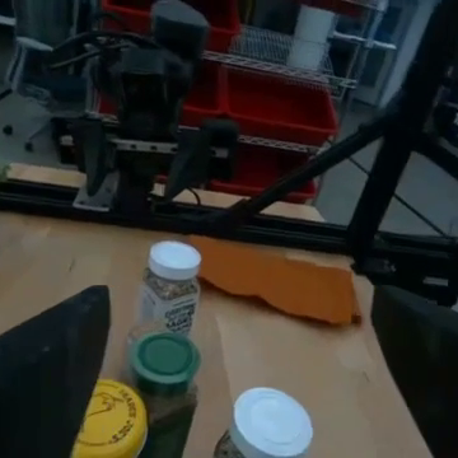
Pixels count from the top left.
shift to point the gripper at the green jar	3.6 cm to the left and 10.5 cm down
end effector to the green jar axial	12.0 cm
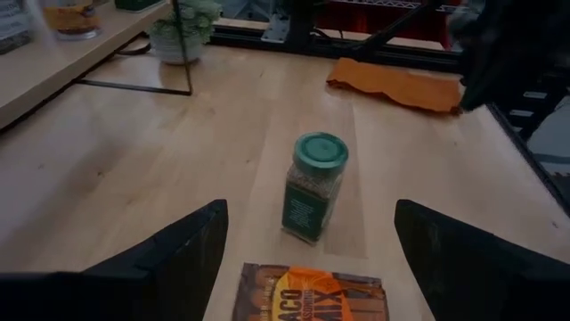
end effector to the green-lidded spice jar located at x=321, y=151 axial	12.4 cm
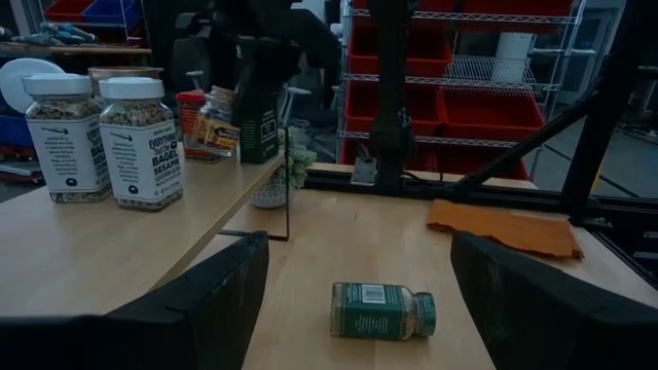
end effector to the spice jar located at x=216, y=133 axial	20.9 cm
